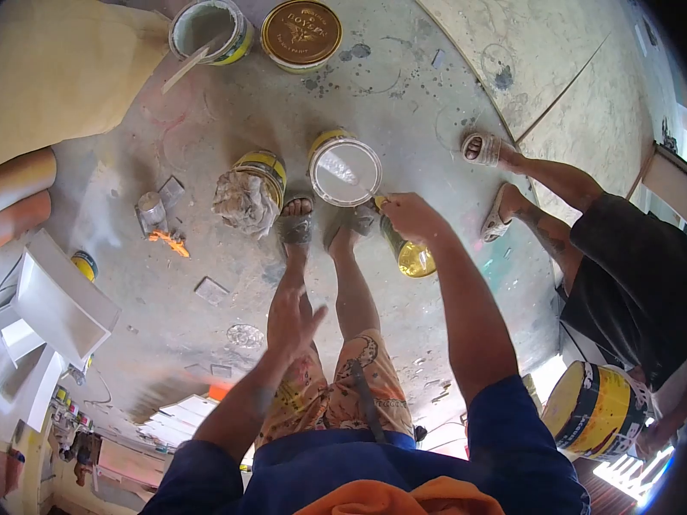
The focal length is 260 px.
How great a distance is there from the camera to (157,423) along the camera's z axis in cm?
145.3

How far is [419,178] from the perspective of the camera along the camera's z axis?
0.823m

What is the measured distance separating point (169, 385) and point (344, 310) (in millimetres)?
1408

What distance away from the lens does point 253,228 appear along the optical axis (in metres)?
0.589

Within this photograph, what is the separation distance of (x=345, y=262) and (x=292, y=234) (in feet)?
0.596

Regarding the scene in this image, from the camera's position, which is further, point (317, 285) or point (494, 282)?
point (494, 282)

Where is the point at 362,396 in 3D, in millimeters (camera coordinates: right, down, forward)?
(41, 275, 473)

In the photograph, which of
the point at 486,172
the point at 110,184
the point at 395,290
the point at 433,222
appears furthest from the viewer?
the point at 395,290

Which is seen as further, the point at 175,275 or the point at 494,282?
the point at 494,282

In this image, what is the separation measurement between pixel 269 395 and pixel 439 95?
2.922 feet

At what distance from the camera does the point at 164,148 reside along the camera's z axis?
2.017ft

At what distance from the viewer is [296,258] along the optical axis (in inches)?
31.43

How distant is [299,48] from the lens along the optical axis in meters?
0.389

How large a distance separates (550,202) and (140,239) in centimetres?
176.6

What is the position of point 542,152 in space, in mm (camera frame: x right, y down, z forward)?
(814, -412, 775)

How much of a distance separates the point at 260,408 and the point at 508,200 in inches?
39.70

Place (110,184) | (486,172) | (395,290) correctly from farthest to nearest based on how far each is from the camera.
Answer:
1. (395,290)
2. (486,172)
3. (110,184)

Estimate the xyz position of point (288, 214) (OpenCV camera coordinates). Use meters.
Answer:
(-0.166, -0.132, 0.789)

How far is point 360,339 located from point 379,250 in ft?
1.587

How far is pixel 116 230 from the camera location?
27.60 inches

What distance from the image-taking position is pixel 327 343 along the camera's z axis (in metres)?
1.198

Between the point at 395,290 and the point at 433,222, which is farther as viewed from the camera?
the point at 395,290

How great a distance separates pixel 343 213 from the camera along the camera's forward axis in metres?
0.812
